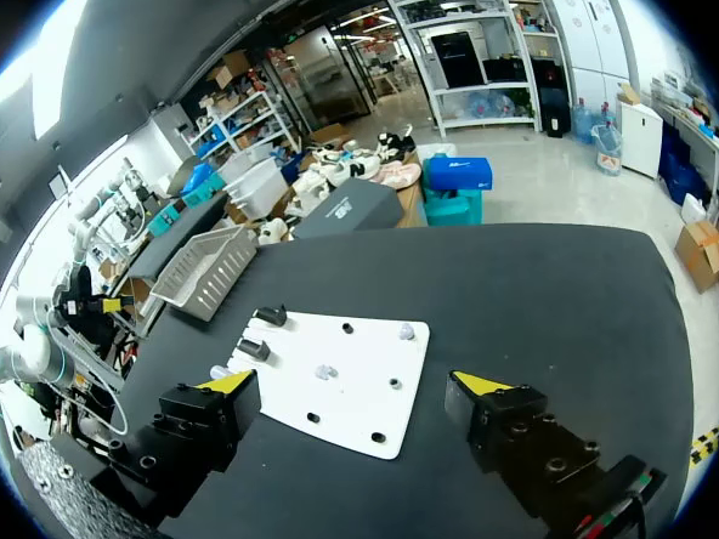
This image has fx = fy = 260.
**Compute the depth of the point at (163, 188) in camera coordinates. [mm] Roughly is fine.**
Somewhere near 3473 mm.

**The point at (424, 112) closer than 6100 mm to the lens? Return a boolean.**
true

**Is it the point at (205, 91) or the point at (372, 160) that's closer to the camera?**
The point at (372, 160) is closest.

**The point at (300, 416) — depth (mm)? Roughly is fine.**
I'd say 259 mm.

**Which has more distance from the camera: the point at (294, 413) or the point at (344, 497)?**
I'd go with the point at (294, 413).

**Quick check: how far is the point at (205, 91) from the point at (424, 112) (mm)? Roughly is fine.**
It's about 3856 mm.

